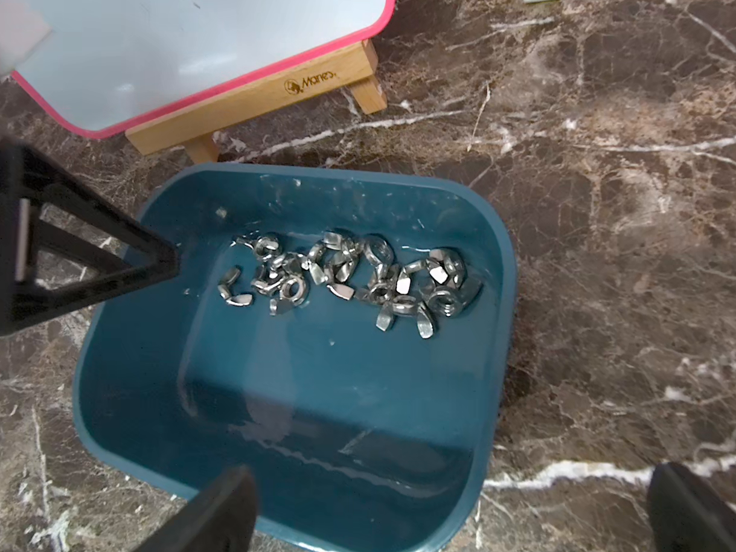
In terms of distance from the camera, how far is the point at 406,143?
0.30m

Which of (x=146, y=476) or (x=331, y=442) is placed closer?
(x=146, y=476)

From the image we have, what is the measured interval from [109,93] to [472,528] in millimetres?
367

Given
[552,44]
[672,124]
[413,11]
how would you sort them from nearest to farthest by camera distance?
[672,124], [552,44], [413,11]

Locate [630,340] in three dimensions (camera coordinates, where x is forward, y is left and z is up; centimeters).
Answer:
(20.0, -14.3, -3.3)

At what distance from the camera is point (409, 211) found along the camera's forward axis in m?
0.24

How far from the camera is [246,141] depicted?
1.223 feet

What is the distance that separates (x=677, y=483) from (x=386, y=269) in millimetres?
202

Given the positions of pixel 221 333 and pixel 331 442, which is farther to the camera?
pixel 221 333

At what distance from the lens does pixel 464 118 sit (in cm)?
28.5

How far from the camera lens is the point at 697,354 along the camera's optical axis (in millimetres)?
184

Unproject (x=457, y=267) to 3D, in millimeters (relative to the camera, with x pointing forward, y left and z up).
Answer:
(242, -56, 5)

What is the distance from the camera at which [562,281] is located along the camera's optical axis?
0.734ft

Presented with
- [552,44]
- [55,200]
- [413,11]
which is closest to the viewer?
[55,200]

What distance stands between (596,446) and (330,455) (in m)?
0.15

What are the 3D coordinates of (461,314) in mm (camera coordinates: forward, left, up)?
(244, -59, -22)

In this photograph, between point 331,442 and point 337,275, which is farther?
point 337,275

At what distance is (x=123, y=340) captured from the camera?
0.28m

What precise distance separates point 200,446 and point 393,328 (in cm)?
13.0

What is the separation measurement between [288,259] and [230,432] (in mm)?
110

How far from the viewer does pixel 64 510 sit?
33.9 cm

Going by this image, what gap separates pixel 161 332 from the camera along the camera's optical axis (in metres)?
0.30

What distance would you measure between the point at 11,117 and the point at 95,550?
46.2 centimetres
